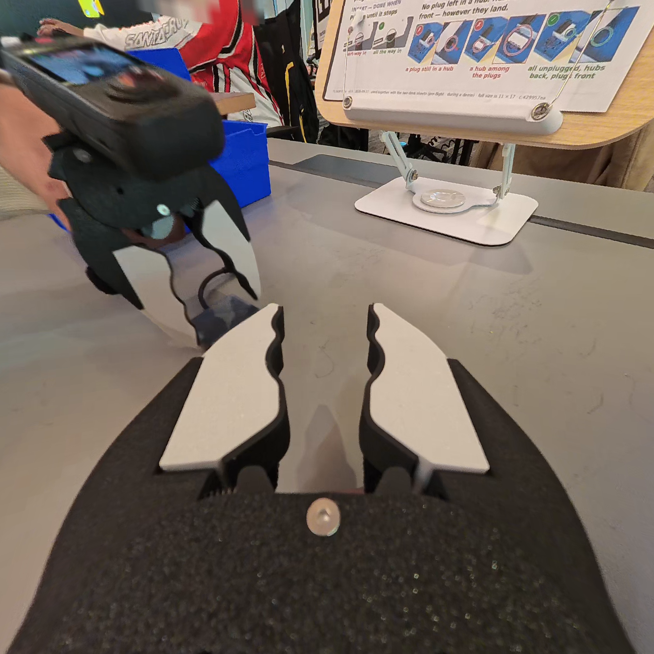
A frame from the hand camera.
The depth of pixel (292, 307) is 274 millimeters.
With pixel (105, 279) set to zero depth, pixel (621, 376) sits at 27 millimeters.
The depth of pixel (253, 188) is 456 millimeters.
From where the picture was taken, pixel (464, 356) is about 219 millimeters away.
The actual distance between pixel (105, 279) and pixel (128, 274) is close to 12 millimeters.
